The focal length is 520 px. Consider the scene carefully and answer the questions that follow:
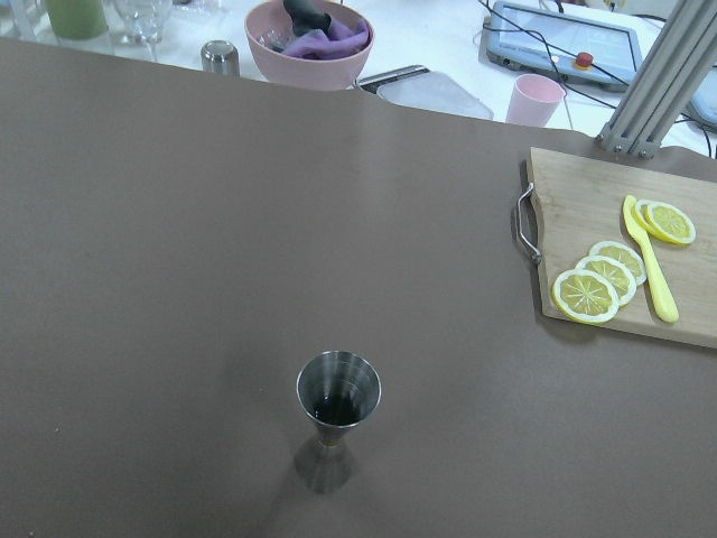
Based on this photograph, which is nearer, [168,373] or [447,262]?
[168,373]

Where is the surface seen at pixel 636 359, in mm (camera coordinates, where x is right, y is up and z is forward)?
(251, -79, 470)

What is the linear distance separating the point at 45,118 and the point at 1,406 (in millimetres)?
350

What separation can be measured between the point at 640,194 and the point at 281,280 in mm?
418

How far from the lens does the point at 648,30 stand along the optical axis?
111.7 centimetres

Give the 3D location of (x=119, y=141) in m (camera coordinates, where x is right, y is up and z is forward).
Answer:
(-0.262, 0.143, 0.570)

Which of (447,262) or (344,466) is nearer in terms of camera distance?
(344,466)

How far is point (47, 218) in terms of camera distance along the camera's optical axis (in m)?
0.491

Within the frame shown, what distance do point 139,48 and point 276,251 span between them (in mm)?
451

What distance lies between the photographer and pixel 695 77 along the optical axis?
0.571m

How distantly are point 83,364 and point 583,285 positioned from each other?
433mm

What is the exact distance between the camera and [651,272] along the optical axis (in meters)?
0.505

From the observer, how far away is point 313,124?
0.629m

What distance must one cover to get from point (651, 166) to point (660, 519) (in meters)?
0.433

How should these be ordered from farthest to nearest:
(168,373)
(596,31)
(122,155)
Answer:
(596,31), (122,155), (168,373)

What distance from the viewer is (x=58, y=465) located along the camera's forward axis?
1.163 ft

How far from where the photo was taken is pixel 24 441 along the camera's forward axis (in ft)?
1.187

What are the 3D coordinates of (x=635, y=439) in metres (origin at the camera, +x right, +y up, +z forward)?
(0.223, -0.136, 0.420)

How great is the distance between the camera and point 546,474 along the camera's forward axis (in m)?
0.393

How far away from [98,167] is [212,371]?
0.275 metres

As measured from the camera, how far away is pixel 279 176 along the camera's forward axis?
1.855 ft

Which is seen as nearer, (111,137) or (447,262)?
(447,262)

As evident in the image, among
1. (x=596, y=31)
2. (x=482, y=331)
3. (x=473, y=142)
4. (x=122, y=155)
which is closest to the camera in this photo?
(x=482, y=331)
